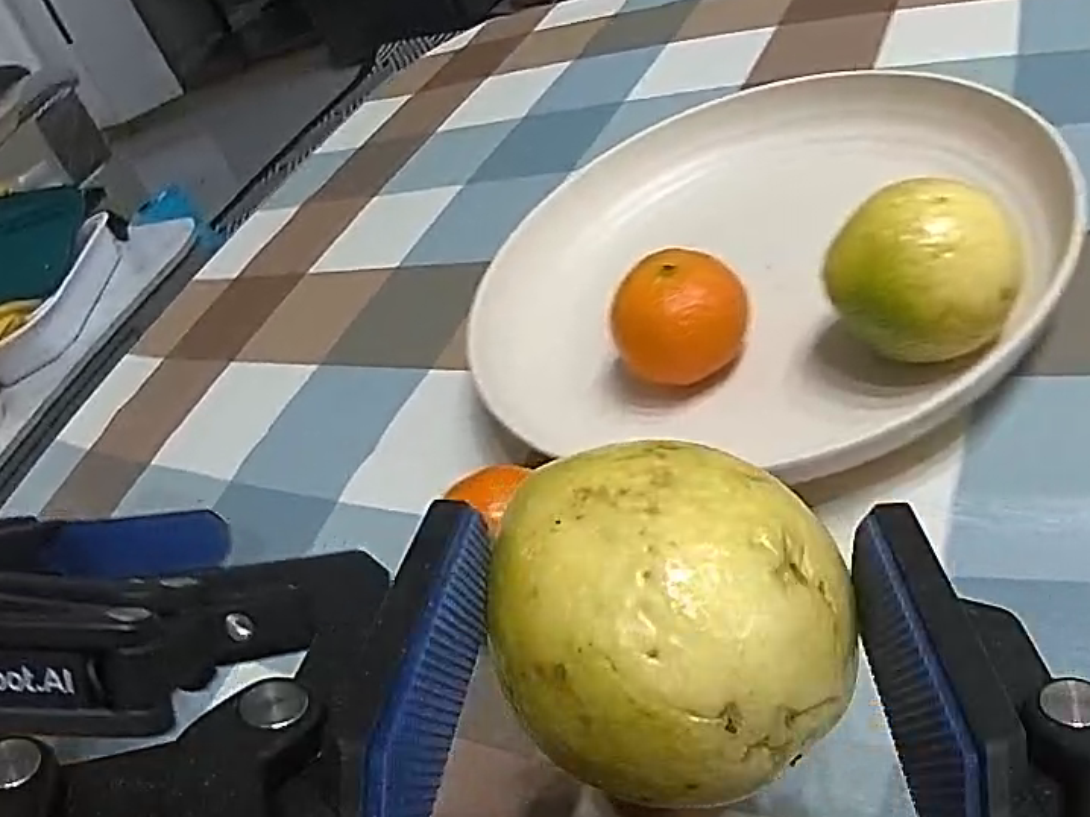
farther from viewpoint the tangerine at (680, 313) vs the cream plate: cream plate
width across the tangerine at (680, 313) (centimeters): 4
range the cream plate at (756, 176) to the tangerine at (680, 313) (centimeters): 11
